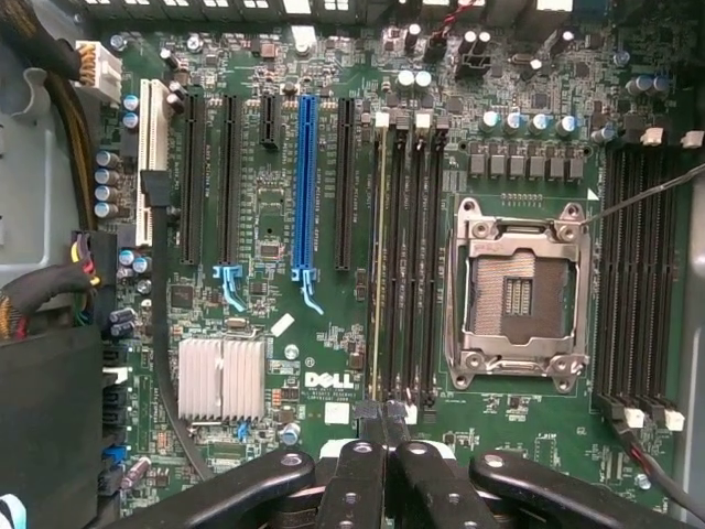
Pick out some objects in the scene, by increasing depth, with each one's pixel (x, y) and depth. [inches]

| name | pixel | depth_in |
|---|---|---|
| black cable | [155, 184] | 8.5 |
| white PCI slot | [154, 114] | 8.7 |
| blue PCIe slot | [303, 271] | 8.8 |
| black RAM slot | [231, 129] | 8.8 |
| black RAM slot | [193, 148] | 8.9 |
| black RAM slot | [346, 132] | 8.9 |
| black expansion slot | [269, 104] | 8.9 |
| silver capacitor | [105, 159] | 9.0 |
| silver capacitor | [102, 176] | 9.0 |
| silver capacitor | [102, 193] | 9.0 |
| silver capacitor | [102, 211] | 9.0 |
| silver heatsink | [219, 379] | 9.1 |
| silver CPU socket | [517, 291] | 9.1 |
| silver capacitor | [290, 434] | 9.2 |
| black expansion slot | [412, 279] | 9.2 |
| black expansion slot | [391, 325] | 9.2 |
| black RAM slot | [429, 342] | 9.2 |
| silver capacitor | [138, 471] | 9.2 |
| green motherboard | [323, 177] | 9.3 |

